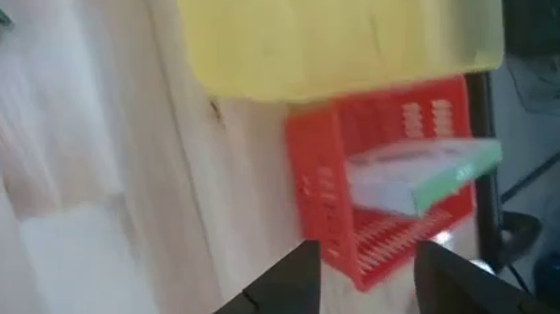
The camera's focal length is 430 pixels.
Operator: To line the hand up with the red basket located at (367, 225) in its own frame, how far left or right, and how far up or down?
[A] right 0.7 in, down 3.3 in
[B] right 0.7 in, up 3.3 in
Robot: A
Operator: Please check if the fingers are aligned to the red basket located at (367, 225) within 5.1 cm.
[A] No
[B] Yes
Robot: A
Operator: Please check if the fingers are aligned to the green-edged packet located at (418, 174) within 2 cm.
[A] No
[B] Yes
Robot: A
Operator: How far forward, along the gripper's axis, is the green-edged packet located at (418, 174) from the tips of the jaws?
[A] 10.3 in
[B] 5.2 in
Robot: B
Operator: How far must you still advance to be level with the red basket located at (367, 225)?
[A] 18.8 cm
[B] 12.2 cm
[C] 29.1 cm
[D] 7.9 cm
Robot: A
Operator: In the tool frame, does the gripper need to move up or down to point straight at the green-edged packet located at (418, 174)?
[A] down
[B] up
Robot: A
